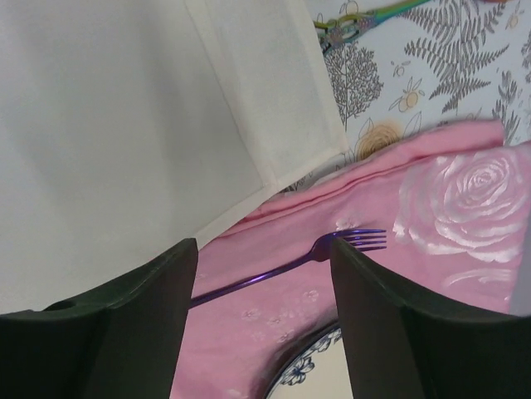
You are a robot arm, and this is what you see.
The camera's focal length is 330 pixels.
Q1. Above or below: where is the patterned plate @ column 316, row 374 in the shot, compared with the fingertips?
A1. Below

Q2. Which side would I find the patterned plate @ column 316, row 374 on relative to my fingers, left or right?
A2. Right

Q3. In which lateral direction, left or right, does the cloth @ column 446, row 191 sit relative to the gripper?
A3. Right

